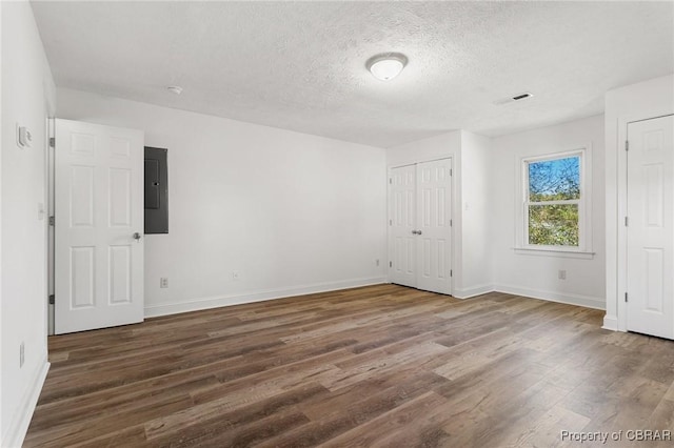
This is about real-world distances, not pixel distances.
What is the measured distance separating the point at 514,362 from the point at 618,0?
8.60 feet

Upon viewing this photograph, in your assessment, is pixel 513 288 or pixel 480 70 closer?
pixel 480 70

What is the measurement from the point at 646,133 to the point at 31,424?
17.6ft

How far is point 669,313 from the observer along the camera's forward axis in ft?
10.2

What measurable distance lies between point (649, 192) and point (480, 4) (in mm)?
2637

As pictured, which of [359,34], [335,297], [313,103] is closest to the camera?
[359,34]

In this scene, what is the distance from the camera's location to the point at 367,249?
6.03 metres

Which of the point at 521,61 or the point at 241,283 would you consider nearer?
the point at 521,61

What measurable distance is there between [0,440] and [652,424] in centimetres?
328

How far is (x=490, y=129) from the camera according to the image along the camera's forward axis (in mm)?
4984

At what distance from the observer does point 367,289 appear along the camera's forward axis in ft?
18.3

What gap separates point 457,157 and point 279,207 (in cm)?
282

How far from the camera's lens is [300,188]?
522 cm

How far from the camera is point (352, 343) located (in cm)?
306

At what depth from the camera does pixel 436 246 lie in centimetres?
534

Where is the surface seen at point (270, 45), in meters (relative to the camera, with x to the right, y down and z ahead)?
(-0.54, -1.43, 2.64)

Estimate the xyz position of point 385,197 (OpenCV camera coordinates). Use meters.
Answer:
(0.94, -0.51, 6.28)

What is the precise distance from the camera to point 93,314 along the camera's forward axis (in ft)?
11.2

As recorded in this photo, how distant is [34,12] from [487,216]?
5.67 meters

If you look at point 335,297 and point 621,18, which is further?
point 335,297

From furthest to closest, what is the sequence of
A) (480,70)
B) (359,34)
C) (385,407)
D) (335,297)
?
(335,297), (480,70), (359,34), (385,407)

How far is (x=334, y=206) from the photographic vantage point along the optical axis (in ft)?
18.4

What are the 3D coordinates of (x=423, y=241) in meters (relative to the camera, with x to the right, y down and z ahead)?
(1.47, 0.29, 5.56)
